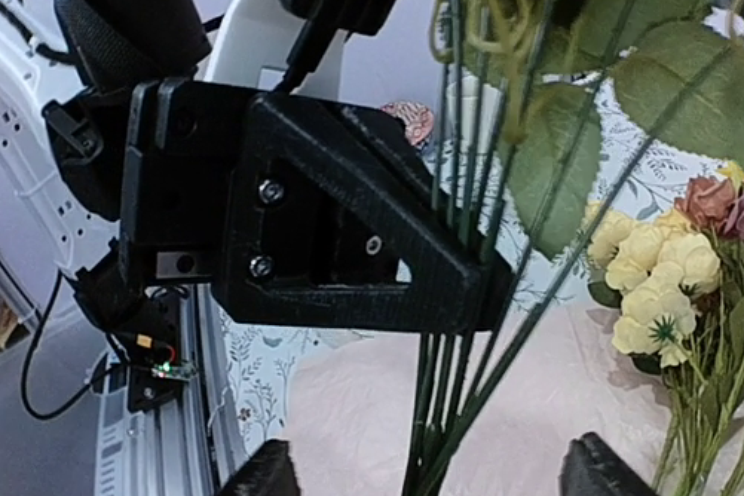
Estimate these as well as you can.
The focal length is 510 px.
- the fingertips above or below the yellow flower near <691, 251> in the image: below
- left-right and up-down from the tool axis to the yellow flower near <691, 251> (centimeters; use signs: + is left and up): (-18.1, -7.4)
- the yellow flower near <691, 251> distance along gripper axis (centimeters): 20.4
